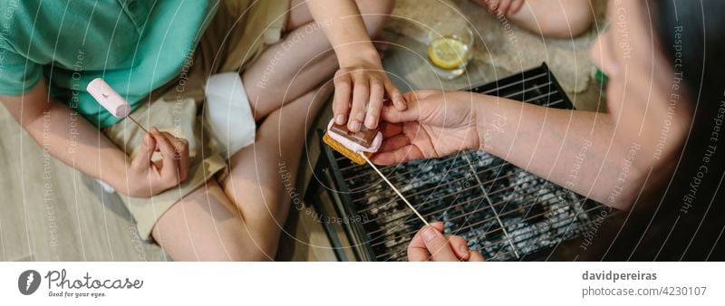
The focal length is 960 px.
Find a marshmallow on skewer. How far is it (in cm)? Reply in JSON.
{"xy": [111, 100], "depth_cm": 118.1}
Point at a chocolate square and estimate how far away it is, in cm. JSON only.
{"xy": [357, 136], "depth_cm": 122.9}
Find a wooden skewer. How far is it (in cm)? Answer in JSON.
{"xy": [395, 189], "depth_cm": 126.7}
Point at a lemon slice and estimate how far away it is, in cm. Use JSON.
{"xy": [448, 52], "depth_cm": 156.9}
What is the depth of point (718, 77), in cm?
125.5
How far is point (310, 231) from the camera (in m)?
1.433
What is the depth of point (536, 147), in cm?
135.7
